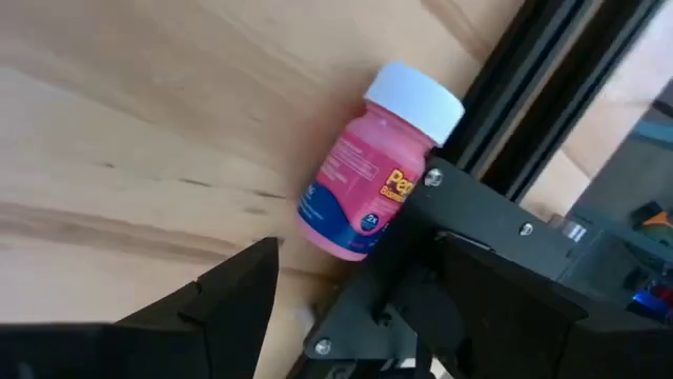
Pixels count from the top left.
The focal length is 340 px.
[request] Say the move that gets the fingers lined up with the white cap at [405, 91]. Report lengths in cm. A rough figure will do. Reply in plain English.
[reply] Move 2 cm to the right and 5 cm up to align with the white cap at [405, 91].
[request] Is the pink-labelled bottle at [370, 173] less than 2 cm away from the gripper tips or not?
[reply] No.
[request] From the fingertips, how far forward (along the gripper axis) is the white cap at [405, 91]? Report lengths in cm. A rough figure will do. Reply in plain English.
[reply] 4 cm more.
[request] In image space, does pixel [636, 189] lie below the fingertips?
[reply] No.
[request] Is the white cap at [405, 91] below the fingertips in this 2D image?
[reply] No.
